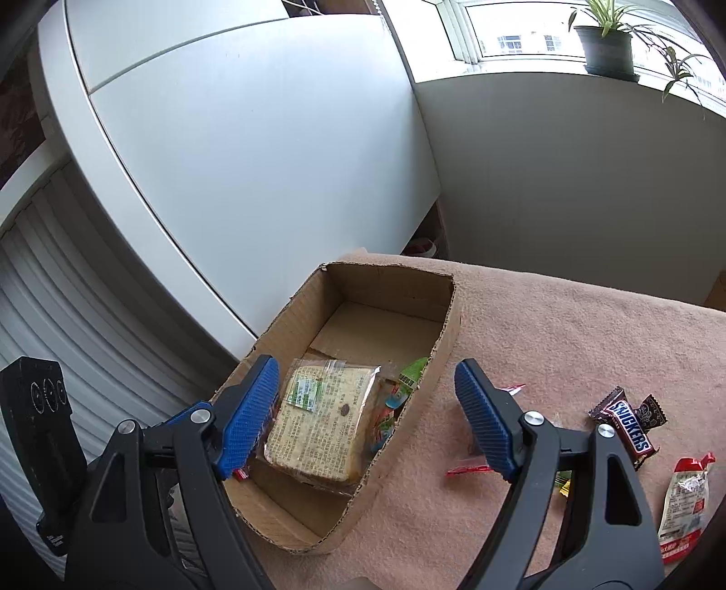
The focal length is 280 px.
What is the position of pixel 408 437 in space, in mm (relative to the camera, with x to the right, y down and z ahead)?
(36, 122, 202)

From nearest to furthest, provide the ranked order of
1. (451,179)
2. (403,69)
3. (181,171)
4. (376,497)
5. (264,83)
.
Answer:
(376,497) → (181,171) → (264,83) → (403,69) → (451,179)

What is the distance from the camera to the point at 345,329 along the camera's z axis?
0.321 meters

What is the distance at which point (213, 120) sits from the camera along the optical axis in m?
0.242

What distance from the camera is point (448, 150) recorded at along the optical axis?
0.638 metres

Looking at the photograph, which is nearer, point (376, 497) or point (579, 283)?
point (376, 497)

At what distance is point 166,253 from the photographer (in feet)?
0.756

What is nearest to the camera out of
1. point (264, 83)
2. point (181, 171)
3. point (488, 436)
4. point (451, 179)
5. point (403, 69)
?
point (488, 436)

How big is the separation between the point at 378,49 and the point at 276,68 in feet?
0.958

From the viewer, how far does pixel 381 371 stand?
0.845 ft

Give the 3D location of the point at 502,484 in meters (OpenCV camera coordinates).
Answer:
(0.104, 0.149, 0.152)

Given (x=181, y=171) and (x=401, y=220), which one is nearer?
(x=181, y=171)

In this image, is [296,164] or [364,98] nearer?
[296,164]

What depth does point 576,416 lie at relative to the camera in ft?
0.529

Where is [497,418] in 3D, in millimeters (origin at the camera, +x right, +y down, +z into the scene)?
(42, 41, 73)

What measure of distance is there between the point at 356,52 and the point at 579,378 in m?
0.595

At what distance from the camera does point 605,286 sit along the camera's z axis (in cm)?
60.7

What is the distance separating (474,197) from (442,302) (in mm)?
553

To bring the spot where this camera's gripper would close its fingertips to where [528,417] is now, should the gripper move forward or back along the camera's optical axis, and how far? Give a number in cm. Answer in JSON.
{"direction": "back", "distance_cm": 5.9}

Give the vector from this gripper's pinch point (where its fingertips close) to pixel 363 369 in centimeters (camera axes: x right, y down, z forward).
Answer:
(-0.2, 3.4, 10.2)

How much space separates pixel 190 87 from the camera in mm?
205

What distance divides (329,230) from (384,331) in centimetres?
20.2

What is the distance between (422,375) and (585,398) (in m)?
0.152

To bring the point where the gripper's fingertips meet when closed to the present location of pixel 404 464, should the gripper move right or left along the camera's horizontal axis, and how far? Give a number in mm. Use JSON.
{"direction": "right", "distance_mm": 32}

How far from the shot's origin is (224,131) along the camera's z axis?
258 mm

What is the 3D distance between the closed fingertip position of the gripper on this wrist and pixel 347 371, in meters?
0.110

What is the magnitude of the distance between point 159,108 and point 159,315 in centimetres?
28.7
